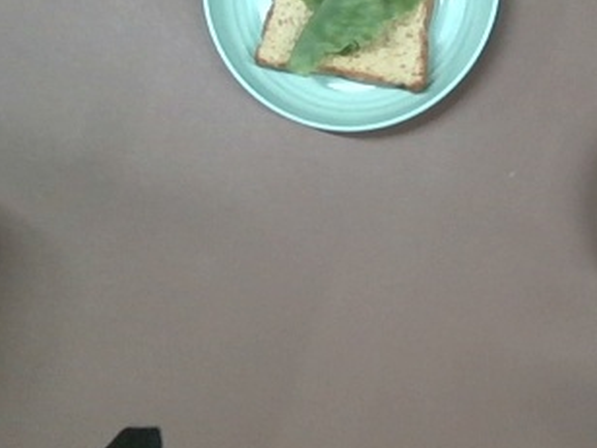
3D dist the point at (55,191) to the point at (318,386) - 235 millimeters
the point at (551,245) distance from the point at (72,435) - 369 millimeters
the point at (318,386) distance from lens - 537 millimeters
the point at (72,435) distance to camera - 584 millimeters
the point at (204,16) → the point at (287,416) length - 286 millimeters
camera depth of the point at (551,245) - 490 millimeters
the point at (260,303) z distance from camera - 543 millimeters
